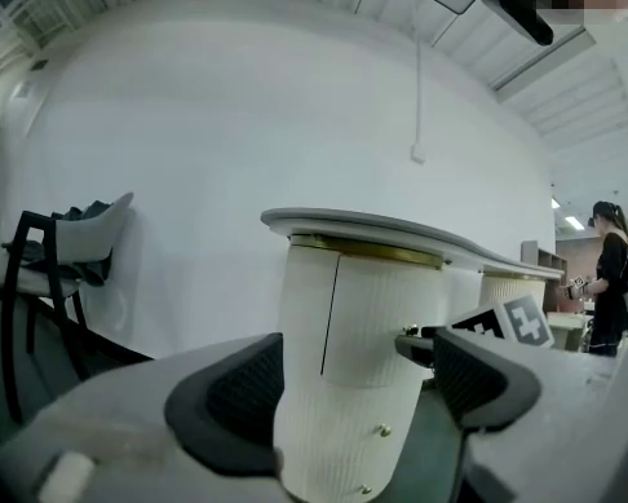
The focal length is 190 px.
Of point (533,207) and point (257,233), the camera is closer to point (257,233).
The actual distance between point (487,241) and point (478,170) is close to 19.3 inches.
Taking depth into account, point (277,214) and point (452,383) are 11.2 inches apart.
By my estimate, point (403,234) is 8.9 inches from the camera.
Along the camera's viewing axis, point (487,241) is 36.3 inches out.
Point (277,214) is at a depth of 11.7 inches.
Point (452,383) sits 3.1 inches from the camera.
Point (478,170) has a depth from the camera of 36.4 inches.
